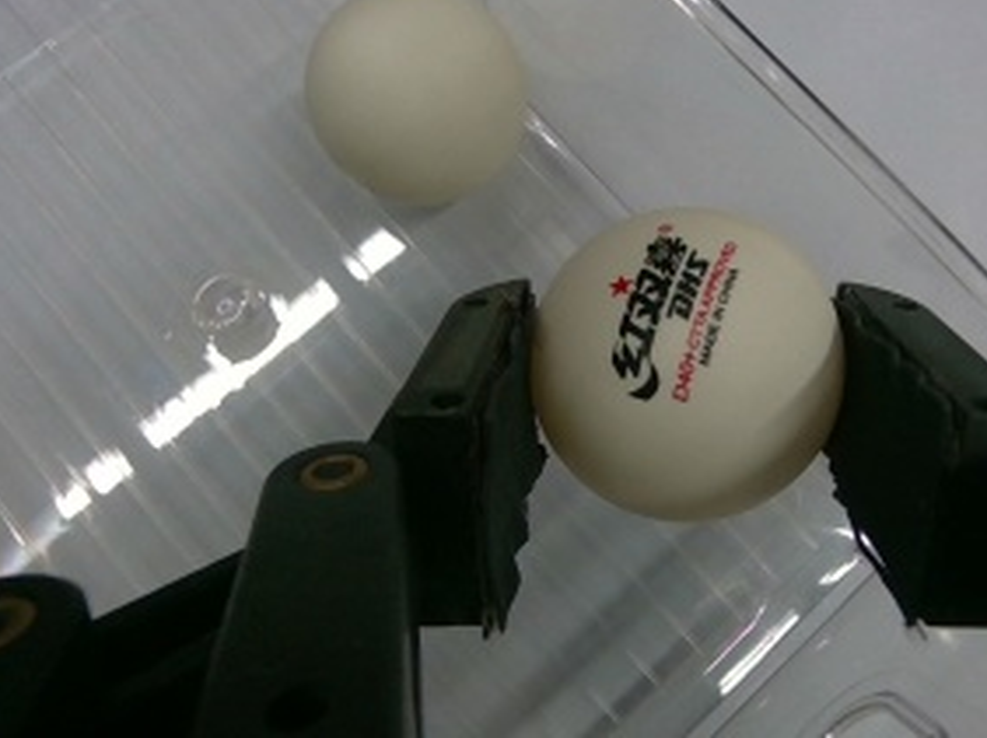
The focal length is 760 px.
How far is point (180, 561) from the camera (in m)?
0.146
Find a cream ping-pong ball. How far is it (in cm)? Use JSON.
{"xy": [414, 82], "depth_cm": 12.2}
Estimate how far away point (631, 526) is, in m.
0.152
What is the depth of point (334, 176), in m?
0.161
